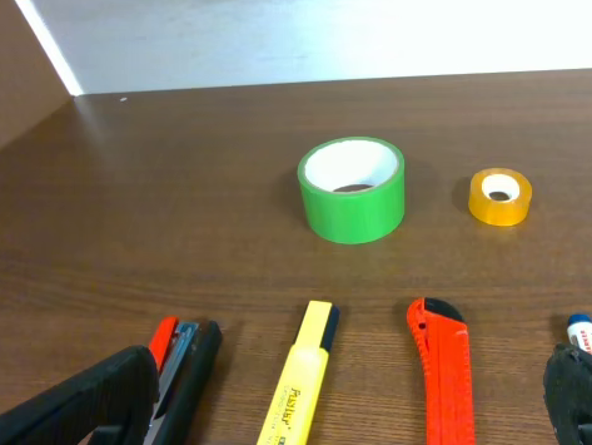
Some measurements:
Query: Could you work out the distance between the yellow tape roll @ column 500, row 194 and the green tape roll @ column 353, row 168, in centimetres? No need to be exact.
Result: ~13 cm
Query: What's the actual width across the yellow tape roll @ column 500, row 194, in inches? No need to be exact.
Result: ~2 in
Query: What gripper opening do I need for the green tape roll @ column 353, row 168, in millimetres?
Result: ~81 mm
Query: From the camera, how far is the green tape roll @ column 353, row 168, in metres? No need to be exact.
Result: ~0.39 m
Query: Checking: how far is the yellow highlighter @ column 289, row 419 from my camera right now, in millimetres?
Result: ~220 mm
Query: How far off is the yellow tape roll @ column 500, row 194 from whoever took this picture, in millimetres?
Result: ~357 mm
